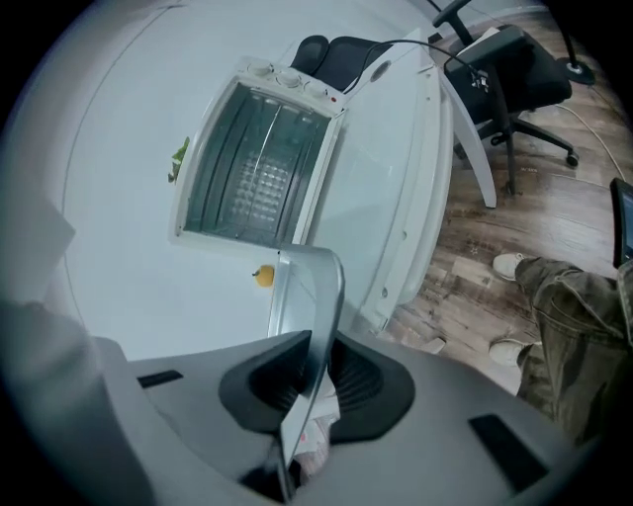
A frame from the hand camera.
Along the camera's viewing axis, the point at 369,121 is 0.19 m out.
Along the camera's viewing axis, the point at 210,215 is 0.37 m out.
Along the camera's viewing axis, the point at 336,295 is 0.08 m out.
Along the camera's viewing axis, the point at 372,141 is 0.18 m out.
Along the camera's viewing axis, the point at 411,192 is 0.12 m out.
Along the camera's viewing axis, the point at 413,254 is 0.11 m out.
